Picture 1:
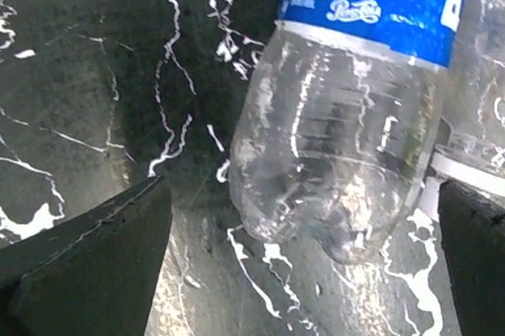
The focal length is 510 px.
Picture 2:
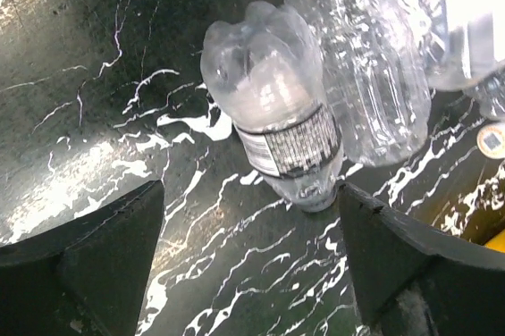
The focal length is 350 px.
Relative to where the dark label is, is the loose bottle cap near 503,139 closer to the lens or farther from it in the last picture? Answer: farther
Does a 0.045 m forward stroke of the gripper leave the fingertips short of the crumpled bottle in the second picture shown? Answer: yep
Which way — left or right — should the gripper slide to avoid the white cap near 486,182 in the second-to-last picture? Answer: left
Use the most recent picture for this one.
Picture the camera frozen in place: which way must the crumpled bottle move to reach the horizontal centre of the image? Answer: left
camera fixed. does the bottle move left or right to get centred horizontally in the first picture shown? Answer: left
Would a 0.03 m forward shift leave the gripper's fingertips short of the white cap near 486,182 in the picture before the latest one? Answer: nope
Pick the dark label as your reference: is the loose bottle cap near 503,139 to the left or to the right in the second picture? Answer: right
